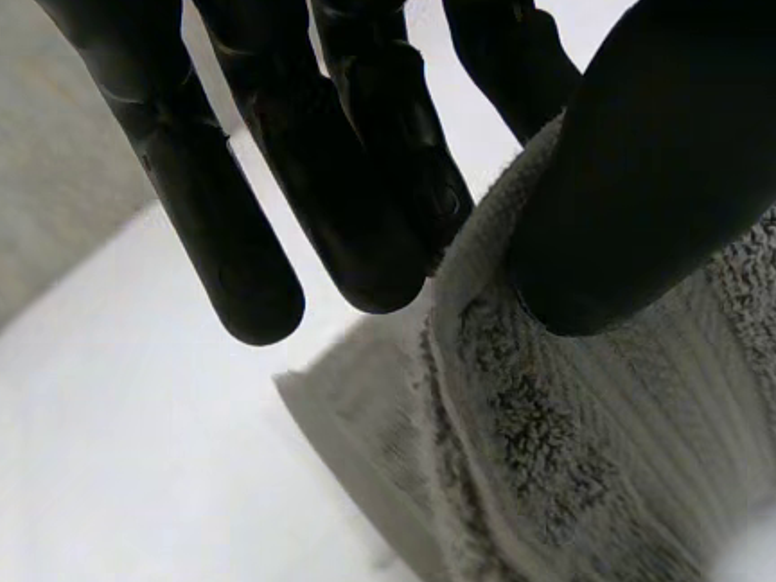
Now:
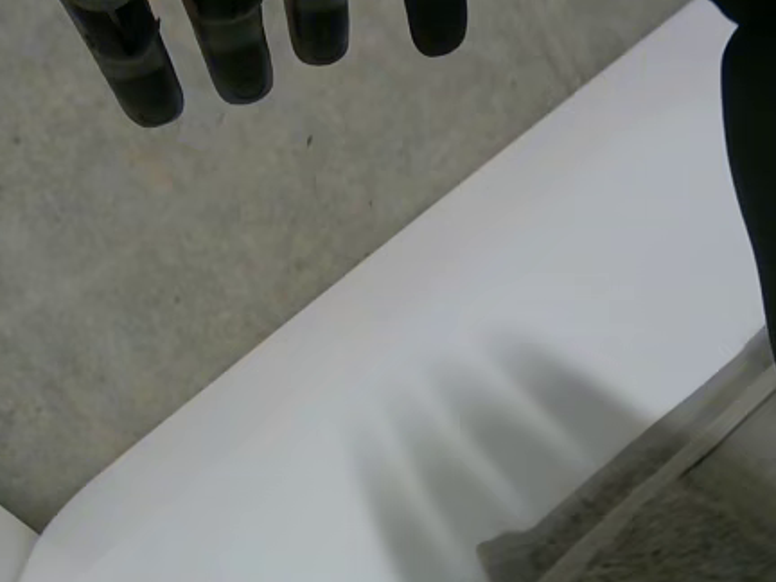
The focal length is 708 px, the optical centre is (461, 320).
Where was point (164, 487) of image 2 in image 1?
[82, 319]
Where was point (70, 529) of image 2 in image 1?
[4, 356]
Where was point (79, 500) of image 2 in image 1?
[3, 338]
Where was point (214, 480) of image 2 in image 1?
[124, 309]
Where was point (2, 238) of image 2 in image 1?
out of view
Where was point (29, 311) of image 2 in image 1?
out of view
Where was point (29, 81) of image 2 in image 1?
out of view
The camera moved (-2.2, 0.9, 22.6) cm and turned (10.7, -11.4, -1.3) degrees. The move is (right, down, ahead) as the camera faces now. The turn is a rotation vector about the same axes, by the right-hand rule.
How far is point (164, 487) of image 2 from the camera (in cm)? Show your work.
Match in image 1: (82, 319)
Lens distortion: small
Corrected for the turn = (82, 319) rotated by (-10.7, 11.4, 1.3) degrees = (242, 441)
Disparity in x = 242 - 164 = 78 px
Pixels from centre = 242 - 461 = -219 px
Depth = (focal length * move right - pixels from centre * move ahead) / disparity = (708 * (-2.2) - (-219) * 22.6) / 78 = (-1557.6 - (-4949.4)) / 78 = 3391.8 / 78 = 43.5 cm
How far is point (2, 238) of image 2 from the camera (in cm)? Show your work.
Match in image 1: out of view, so can't triangulate
Depth ≈ 49.5 cm
